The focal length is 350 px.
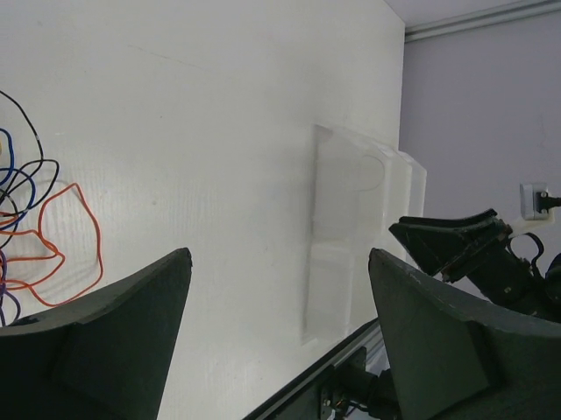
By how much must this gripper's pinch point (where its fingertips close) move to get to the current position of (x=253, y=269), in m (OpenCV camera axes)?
(-0.036, 0.055, 0.305)

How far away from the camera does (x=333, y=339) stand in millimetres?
536

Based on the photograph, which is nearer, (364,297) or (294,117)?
(294,117)

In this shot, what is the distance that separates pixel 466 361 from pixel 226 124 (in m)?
0.363

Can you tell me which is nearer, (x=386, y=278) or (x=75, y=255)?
(x=386, y=278)

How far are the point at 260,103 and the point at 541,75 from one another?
0.653 metres

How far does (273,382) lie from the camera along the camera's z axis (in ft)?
1.681

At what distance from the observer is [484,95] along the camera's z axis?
777 mm

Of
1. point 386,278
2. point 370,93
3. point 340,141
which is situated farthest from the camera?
point 370,93

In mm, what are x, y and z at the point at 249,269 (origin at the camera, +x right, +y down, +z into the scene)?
(-43, 71, 448)

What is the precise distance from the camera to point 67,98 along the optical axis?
0.855 feet

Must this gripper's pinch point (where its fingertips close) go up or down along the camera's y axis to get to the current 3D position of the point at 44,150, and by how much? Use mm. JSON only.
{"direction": "up", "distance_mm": 66}

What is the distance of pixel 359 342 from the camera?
748 mm

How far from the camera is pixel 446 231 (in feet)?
1.328

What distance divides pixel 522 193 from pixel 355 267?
23.4 cm

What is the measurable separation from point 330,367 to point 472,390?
635mm

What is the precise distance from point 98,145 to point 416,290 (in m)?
0.277

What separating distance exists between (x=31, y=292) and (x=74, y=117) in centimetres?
13.7

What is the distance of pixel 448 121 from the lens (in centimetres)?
82.4

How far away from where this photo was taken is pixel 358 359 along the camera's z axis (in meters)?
0.741

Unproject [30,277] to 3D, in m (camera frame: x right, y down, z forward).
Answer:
(-0.187, 0.046, 0.252)

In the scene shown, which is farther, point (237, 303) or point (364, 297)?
point (364, 297)

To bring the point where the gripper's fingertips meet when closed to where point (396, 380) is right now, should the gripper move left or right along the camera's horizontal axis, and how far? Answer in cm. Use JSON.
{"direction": "right", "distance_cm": 4.0}

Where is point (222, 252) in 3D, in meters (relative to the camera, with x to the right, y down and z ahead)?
(-0.071, 0.044, 0.405)

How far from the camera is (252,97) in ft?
1.383

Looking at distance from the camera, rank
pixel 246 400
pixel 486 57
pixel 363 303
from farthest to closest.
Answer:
pixel 486 57 → pixel 363 303 → pixel 246 400

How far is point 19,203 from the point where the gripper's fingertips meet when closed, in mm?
209
